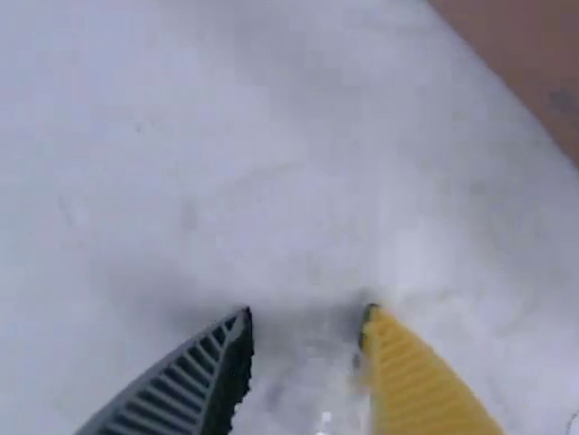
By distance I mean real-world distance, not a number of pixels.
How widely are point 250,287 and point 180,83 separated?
58 millimetres

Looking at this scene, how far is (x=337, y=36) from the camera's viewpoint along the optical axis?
129 mm

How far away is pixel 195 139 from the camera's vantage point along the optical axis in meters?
0.134

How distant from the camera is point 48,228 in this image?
0.139 meters

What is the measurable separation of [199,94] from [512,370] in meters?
0.118

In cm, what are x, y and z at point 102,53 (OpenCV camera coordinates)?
(-4.7, -4.1, 12.8)

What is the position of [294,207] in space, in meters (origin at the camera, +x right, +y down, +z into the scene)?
(0.001, -0.003, 0.139)

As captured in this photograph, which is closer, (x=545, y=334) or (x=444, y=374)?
(x=444, y=374)

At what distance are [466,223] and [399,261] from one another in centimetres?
2.1

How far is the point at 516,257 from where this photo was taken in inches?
5.64

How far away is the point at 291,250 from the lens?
14.2 cm

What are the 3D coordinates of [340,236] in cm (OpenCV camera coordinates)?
(1.4, 0.5, 14.1)

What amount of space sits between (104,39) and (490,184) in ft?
0.351

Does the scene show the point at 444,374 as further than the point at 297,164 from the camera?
No

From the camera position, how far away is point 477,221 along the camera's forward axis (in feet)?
0.462

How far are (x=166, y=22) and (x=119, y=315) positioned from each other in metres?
0.080

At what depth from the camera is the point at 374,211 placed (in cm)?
14.0

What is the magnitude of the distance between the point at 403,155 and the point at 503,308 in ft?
0.175

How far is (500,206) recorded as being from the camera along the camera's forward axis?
0.460 feet

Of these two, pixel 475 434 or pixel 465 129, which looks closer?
pixel 475 434

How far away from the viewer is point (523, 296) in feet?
0.478
